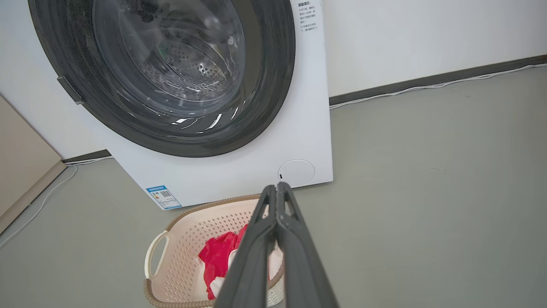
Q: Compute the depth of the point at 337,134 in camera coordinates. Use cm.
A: Approximately 94.8 centimeters.
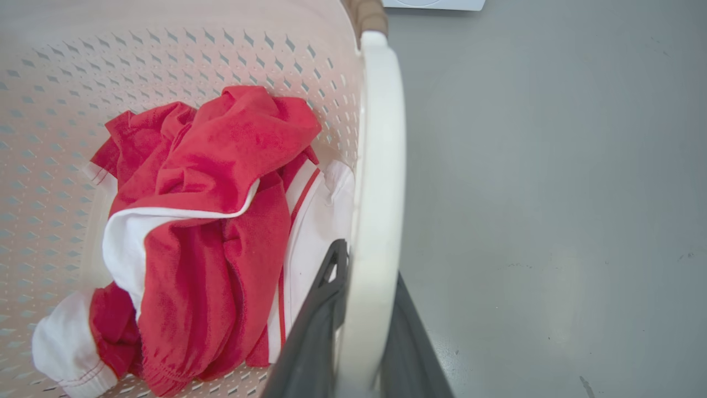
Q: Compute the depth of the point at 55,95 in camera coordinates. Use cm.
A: Approximately 17.9 centimeters.
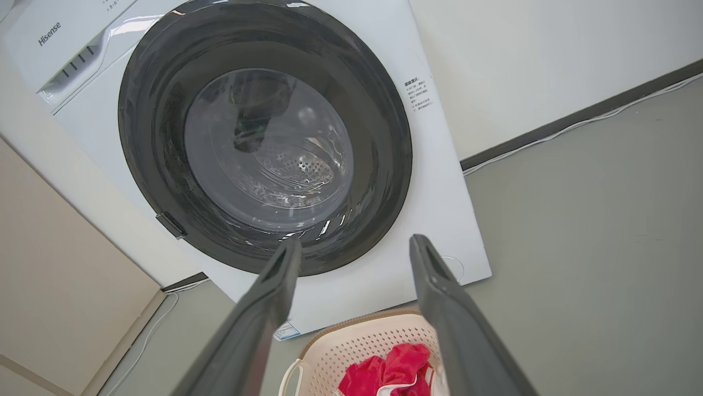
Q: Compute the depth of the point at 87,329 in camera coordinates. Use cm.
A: Approximately 119.1 centimeters.
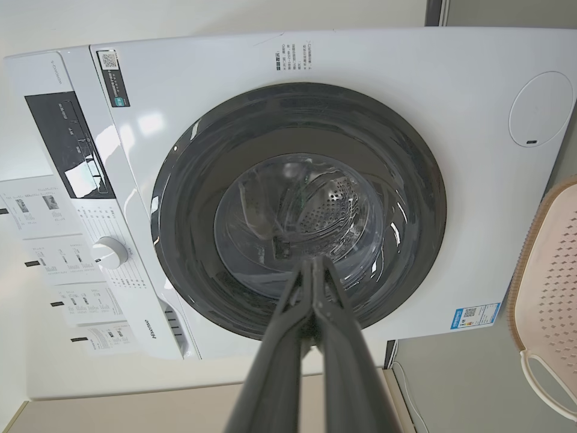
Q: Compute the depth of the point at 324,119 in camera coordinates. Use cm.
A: Approximately 45.4 centimeters.
